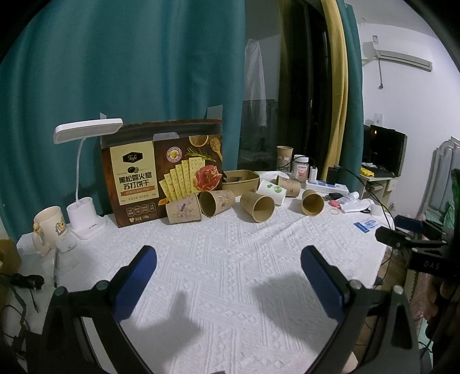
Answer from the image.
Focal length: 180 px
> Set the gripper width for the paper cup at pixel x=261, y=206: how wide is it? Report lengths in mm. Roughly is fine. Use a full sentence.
The breadth of the paper cup at pixel x=261, y=206 is about 94 mm.
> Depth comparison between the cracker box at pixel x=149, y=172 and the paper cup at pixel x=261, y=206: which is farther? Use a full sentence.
In terms of distance to the camera, between the cracker box at pixel x=149, y=172 and the paper cup at pixel x=261, y=206 the larger belongs to the paper cup.
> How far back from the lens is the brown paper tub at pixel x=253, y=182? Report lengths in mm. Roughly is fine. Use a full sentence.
The brown paper tub at pixel x=253, y=182 appears at a camera distance of 596 mm.
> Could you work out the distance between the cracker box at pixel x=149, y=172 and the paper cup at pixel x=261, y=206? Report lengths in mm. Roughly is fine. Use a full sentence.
Going straight from the cracker box at pixel x=149, y=172 to the paper cup at pixel x=261, y=206 covers 310 mm.
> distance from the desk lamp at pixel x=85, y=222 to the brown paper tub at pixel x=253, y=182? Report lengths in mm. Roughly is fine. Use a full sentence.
Measured point to point, the desk lamp at pixel x=85, y=222 and the brown paper tub at pixel x=253, y=182 are 541 mm apart.
